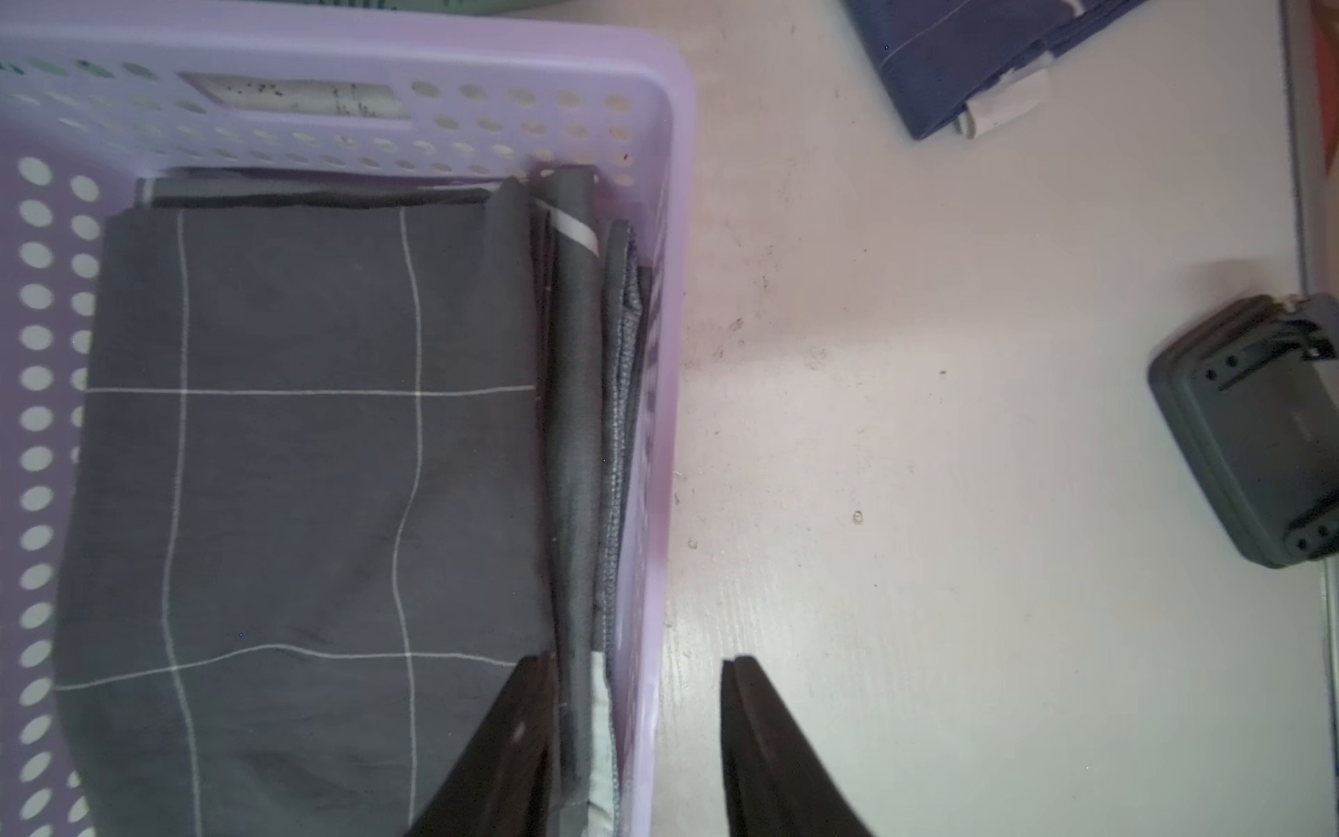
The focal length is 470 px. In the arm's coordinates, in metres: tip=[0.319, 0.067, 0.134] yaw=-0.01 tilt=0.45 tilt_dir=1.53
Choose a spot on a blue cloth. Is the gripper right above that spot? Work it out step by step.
Blue cloth: at (941, 47)
Going straight down, the gripper lands at: (653, 620)
Gap right in the image ≈ 0.124 m
Gap up in the image ≈ 0.200 m
Image right, in the arm's axes = (cos(yaw), sin(yaw)) = (cos(-0.01), sin(-0.01)) = (1.000, -0.010)
Image up, in the arm's axes = (-sin(yaw), cos(yaw)) = (0.010, 1.000)
Move = gap right · image right + gap up · image up = 0.124 · (1.000, -0.010) + 0.200 · (0.010, 1.000) = (0.126, 0.199) m
Target = tip + move = (0.319, 0.067) + (0.126, 0.199) = (0.445, 0.266) m
Distance to move = √(0.126² + 0.199²) = 0.236 m
Lined up (within 0.02 m)? 0.236 ≥ 0.02, so no
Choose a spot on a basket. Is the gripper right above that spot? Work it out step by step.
Basket: at (439, 97)
Going straight down, the gripper lands at: (653, 620)
Gap right in the image ≈ -0.064 m
Gap up in the image ≈ 0.137 m
Image right, in the arm's axes = (cos(yaw), sin(yaw)) = (cos(-0.01), sin(-0.01)) = (1.000, -0.010)
Image up, in the arm's axes = (-sin(yaw), cos(yaw)) = (0.010, 1.000)
Move = gap right · image right + gap up · image up = -0.064 · (1.000, -0.010) + 0.137 · (0.010, 1.000) = (-0.063, 0.138) m
Target = tip + move = (0.319, 0.067) + (-0.063, 0.138) = (0.256, 0.205) m
Distance to move = √((-0.063)² + 0.138²) = 0.152 m
Lined up (within 0.02 m)? 0.152 ≥ 0.02, so no
